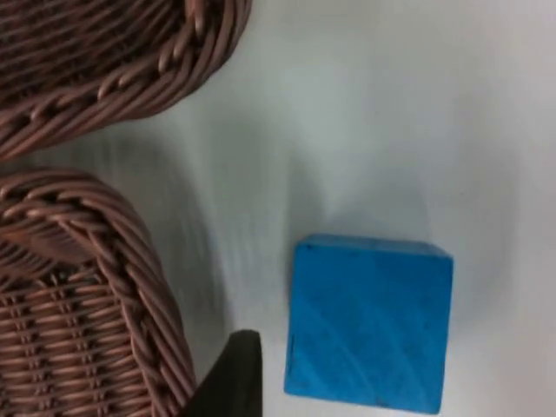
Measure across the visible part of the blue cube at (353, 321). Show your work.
Real size ~ 4.9 cm
Edges: (289, 316), (447, 330)
Apparent size = sqrt((447 - 289)**2 + (330 - 316)**2) = 159 px
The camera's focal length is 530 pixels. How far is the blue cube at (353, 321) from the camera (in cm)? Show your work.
Depth = focal length * real size / apparent size = 530 * 4.9 / 159 = 16.3 cm
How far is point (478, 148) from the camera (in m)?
0.205
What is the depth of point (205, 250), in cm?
22.7
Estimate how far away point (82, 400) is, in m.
0.224
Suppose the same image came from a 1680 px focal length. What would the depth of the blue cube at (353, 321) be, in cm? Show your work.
Depth = focal length * real size / apparent size = 1680 * 4.9 / 159 = 51.8 cm
